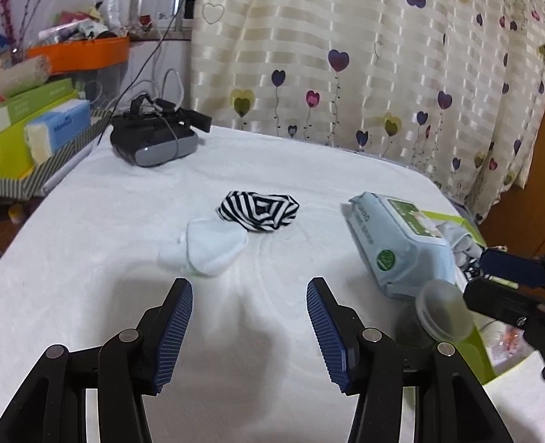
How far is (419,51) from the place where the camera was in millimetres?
563

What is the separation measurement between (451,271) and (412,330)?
9.9 centimetres

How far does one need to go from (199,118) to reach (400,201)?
0.339 metres

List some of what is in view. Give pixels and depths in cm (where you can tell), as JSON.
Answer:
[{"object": "white bedcover", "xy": [86, 267], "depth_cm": 21.3}, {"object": "wipes pack", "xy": [394, 241], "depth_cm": 26.6}, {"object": "clear jar", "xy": [442, 310]}, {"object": "striped sock", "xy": [258, 210], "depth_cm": 30.3}, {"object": "white sock", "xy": [212, 248], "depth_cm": 22.4}, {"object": "headset", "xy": [155, 139], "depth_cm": 35.4}]

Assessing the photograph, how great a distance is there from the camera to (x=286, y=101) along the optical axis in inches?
25.50

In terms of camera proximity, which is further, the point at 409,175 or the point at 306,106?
the point at 306,106

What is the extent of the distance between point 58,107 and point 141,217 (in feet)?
1.026

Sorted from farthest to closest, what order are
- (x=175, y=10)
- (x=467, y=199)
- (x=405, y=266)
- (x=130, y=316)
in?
(x=467, y=199)
(x=175, y=10)
(x=405, y=266)
(x=130, y=316)

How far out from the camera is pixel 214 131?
51.6 cm

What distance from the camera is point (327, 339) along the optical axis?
87 millimetres

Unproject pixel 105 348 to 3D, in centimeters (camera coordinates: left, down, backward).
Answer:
(5.2, 4.1, -6.5)

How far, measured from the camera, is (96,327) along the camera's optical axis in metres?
0.172

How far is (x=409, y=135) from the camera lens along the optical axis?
2.422ft

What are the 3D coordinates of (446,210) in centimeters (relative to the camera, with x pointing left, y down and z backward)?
(-37.7, -2.1, -48.1)

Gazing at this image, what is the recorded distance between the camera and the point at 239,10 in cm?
45.0

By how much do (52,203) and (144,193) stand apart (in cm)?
13.9

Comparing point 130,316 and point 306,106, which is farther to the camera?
point 306,106

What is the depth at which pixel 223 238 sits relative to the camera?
0.233 m
